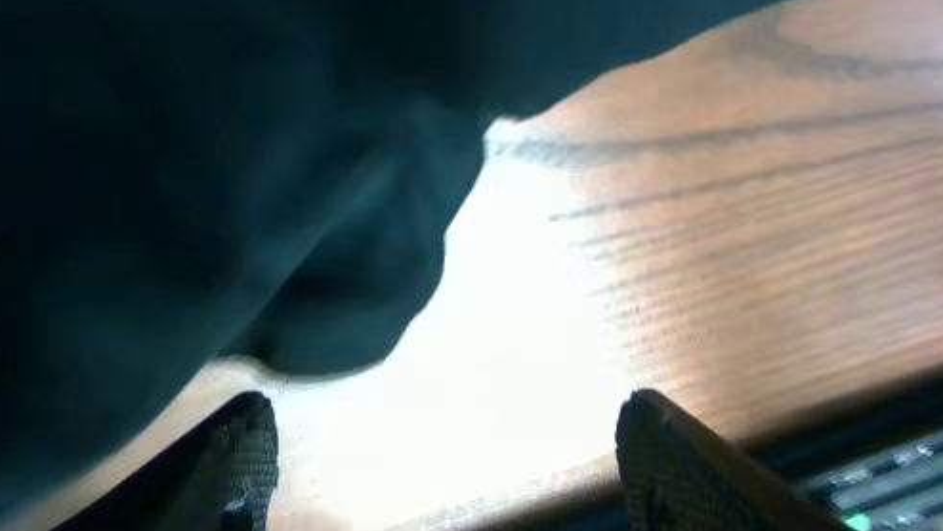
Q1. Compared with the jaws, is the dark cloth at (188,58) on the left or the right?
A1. left

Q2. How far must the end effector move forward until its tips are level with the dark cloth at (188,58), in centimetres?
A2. 4.6 cm

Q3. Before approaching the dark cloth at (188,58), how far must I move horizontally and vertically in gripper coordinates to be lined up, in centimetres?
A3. left 4.8 cm, up 4.5 cm

